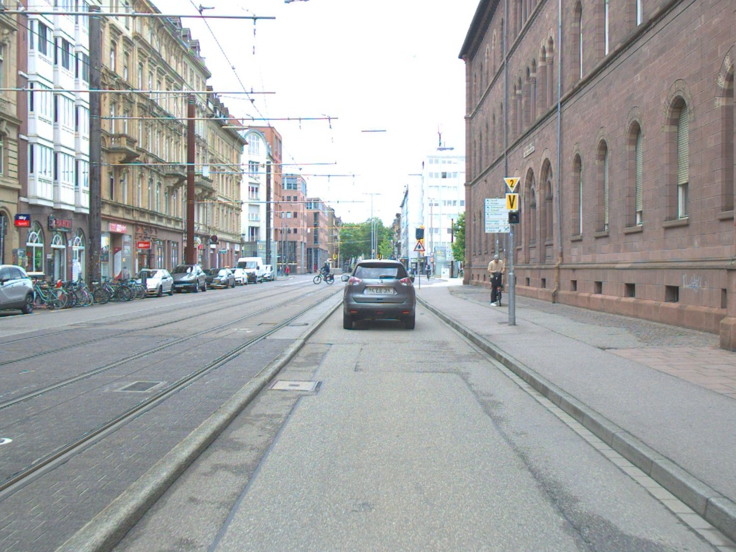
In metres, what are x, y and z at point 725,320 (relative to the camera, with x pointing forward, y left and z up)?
(13.25, -6.00, -0.71)

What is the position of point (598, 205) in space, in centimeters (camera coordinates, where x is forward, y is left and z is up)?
(2540, -739, 217)

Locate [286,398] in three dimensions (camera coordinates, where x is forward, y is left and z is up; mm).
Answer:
(9512, 967, -1388)

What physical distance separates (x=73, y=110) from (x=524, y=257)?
2444 centimetres

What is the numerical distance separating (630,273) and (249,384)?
48.5 ft

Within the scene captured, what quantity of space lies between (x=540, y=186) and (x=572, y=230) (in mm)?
6049

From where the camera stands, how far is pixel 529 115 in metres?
37.7

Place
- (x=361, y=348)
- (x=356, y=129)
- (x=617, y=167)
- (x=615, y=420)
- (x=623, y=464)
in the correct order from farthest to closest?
1. (x=356, y=129)
2. (x=617, y=167)
3. (x=361, y=348)
4. (x=615, y=420)
5. (x=623, y=464)

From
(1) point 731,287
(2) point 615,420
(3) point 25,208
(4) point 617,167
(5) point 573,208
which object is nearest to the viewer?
(2) point 615,420

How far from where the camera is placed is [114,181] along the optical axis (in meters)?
50.6

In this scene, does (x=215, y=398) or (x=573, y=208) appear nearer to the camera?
(x=215, y=398)

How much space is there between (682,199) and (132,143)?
3934cm

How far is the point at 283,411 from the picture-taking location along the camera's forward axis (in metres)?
8.63

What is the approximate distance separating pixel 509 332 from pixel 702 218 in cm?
478

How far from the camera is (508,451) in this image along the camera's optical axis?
21.7ft

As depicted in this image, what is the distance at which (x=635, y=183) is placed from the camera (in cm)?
2225

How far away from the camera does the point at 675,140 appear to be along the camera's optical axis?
19.1 meters

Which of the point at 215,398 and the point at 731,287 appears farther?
the point at 731,287

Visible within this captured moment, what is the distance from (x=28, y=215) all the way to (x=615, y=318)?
28234 millimetres

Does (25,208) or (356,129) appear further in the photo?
(356,129)

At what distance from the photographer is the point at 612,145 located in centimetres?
2353

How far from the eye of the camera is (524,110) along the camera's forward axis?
37658mm

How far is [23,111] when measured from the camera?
122ft
